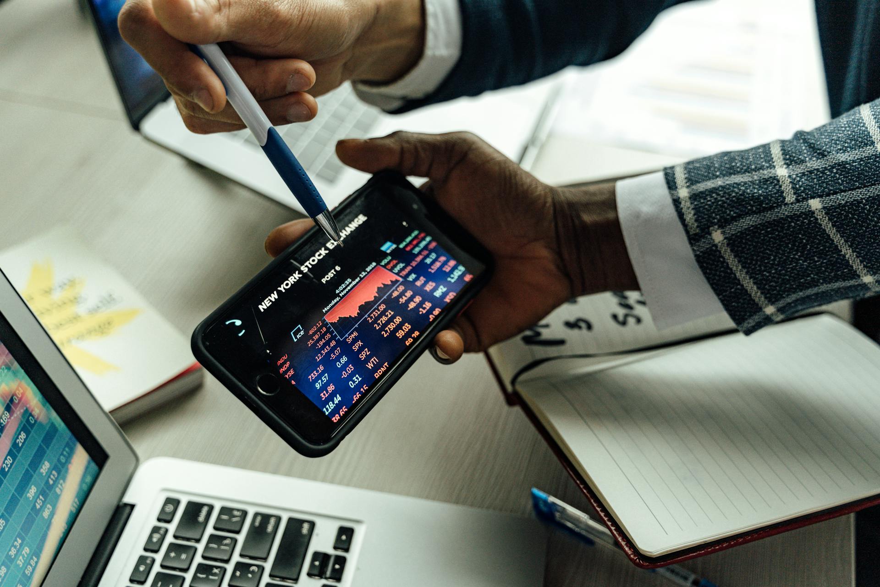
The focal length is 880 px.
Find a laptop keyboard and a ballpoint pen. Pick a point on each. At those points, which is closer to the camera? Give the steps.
Laptop keyboard: pixel (325, 132), depth ≈ 56.4 cm
Ballpoint pen: pixel (269, 140), depth ≈ 40.2 cm
Compare the depths: 40.2 < 56.4
Closer: ballpoint pen
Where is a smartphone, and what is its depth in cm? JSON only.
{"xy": [342, 314], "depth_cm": 41.2}
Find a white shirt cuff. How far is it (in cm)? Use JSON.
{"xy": [662, 254], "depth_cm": 45.3}
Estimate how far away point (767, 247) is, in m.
0.43
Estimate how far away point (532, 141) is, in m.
0.57
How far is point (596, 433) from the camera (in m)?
0.41
